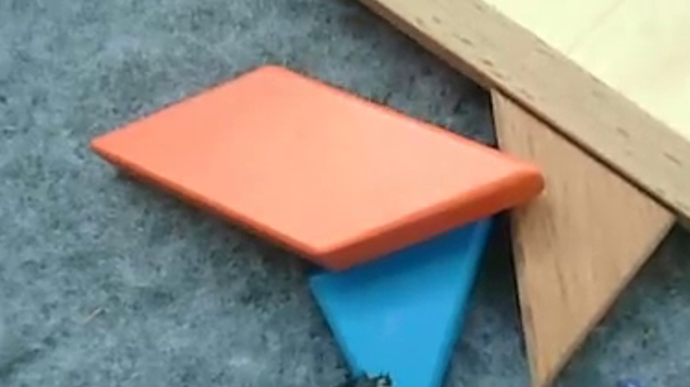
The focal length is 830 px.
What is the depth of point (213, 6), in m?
0.14
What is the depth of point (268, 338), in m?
0.14
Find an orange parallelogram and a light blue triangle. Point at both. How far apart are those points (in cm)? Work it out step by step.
Orange parallelogram: pixel (312, 161), depth ≈ 12.2 cm
Light blue triangle: pixel (403, 308), depth ≈ 12.5 cm
Offset in the image plane ≈ 2.5 cm
Depth offset = 12.5 - 12.2 = 0.3 cm
Straight-line distance = √(offset in the image plane² + depth offset²) = √(2.5² + 0.3²) = 2.5 cm
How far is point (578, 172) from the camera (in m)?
0.12
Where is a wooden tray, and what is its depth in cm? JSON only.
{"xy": [567, 85], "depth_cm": 12.2}
